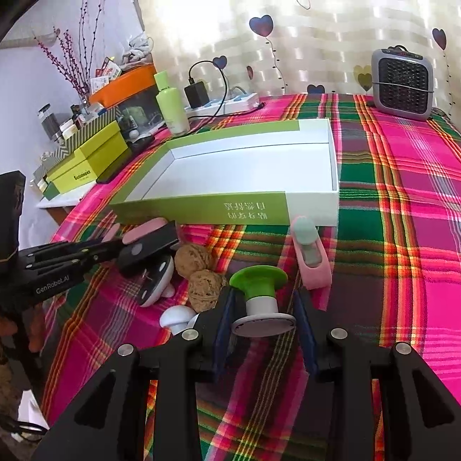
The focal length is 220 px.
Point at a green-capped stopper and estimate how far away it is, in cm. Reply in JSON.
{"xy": [256, 281], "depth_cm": 11.4}
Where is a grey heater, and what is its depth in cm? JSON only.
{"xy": [404, 83], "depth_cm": 24.2}
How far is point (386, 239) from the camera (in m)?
0.146
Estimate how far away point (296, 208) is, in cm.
15.8
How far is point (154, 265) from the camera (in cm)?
15.8
